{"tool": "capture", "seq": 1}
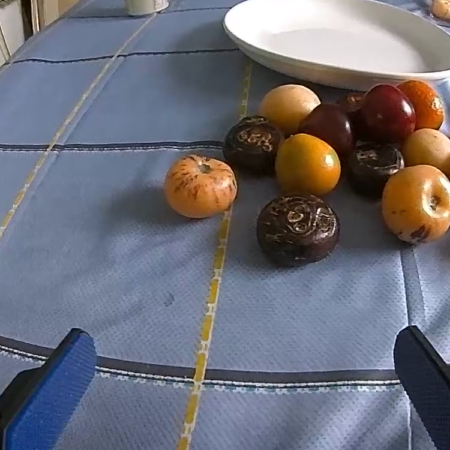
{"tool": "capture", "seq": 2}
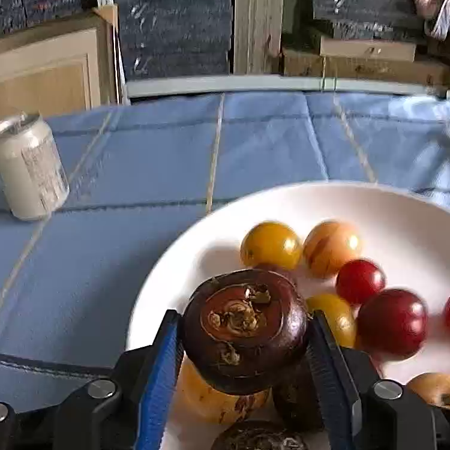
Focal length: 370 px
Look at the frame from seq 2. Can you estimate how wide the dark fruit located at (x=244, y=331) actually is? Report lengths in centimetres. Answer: 3.7 cm.
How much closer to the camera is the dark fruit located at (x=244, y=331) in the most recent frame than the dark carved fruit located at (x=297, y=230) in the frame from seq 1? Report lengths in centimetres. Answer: 7.8 cm.
